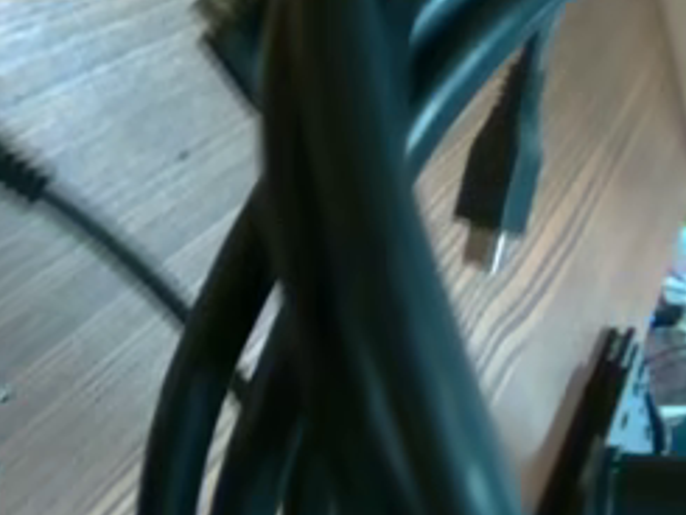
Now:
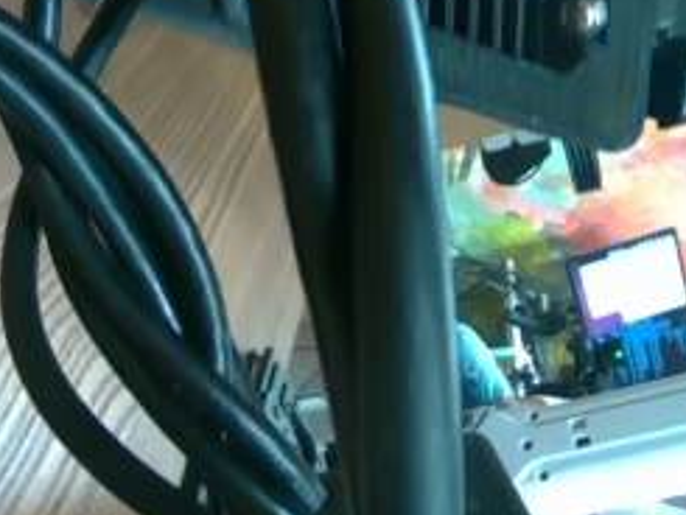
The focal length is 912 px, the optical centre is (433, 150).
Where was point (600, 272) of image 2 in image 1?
out of view
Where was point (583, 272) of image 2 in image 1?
out of view
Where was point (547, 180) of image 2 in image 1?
out of view
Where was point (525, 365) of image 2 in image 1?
out of view
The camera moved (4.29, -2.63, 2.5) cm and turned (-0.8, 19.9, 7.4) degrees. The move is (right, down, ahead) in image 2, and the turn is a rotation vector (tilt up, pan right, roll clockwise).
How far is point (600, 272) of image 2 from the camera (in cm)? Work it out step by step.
Same point in image 1: out of view, so can't triangulate
Depth by eye ≈ 256.0 cm
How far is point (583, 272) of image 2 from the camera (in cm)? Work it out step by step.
Same point in image 1: out of view, so can't triangulate
Depth by eye ≈ 256.4 cm
